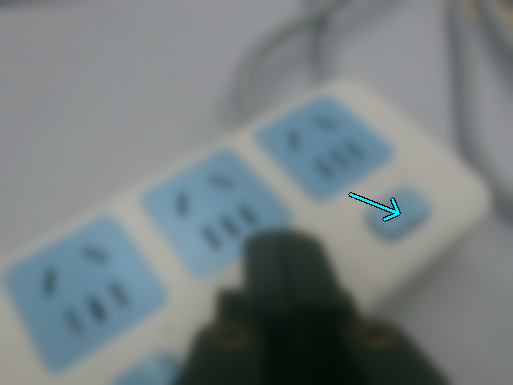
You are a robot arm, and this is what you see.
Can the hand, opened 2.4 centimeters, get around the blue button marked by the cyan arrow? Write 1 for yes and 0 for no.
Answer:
1
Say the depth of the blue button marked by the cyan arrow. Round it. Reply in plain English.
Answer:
The blue button marked by the cyan arrow is at a depth of 13 centimeters.
